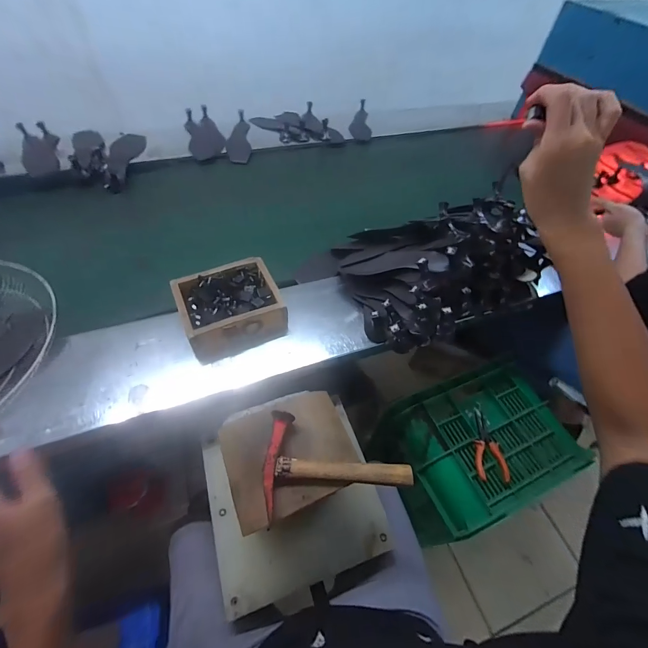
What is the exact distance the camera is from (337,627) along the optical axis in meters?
0.474

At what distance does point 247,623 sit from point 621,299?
68.1 centimetres

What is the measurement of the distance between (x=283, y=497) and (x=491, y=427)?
573mm

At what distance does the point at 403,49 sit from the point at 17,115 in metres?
2.038

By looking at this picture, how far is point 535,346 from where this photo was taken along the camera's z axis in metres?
0.875

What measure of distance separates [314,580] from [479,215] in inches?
26.53

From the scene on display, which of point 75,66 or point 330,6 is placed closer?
point 75,66

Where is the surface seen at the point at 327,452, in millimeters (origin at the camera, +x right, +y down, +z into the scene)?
(6, 186, 488)

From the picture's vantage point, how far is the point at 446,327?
0.595 meters

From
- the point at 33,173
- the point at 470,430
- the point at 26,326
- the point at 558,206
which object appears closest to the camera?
the point at 558,206

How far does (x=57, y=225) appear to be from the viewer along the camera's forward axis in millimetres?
852

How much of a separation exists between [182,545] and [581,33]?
1765 millimetres

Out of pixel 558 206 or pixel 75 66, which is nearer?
pixel 558 206

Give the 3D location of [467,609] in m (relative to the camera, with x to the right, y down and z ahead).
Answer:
(0.451, 0.896, 1.056)

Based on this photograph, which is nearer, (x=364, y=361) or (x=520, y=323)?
(x=520, y=323)

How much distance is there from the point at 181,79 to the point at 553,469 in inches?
87.51

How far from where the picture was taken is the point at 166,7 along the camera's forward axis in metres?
1.506

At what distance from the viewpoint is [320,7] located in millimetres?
1774

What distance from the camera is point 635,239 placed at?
72.5 cm

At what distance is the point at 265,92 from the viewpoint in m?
1.913

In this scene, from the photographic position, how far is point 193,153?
1.006m

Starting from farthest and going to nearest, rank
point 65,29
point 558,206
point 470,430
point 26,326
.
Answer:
1. point 65,29
2. point 470,430
3. point 26,326
4. point 558,206

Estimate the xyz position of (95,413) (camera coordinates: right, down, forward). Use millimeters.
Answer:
(-365, 143, 537)
